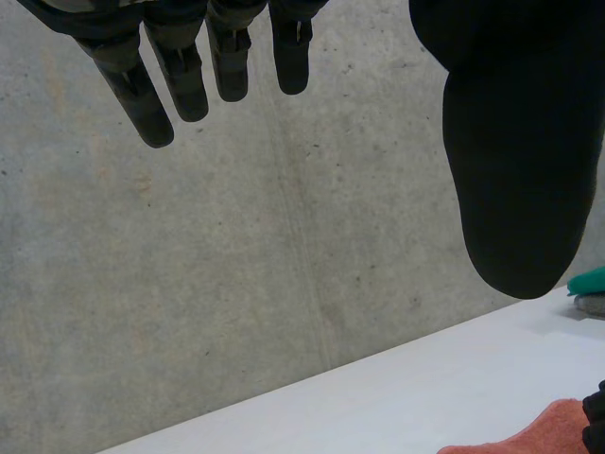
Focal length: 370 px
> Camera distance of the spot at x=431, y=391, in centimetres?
52.6 cm, roughly.
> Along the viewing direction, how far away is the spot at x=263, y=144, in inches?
Its depth is about 27.5 in.
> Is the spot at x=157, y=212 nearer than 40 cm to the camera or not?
No
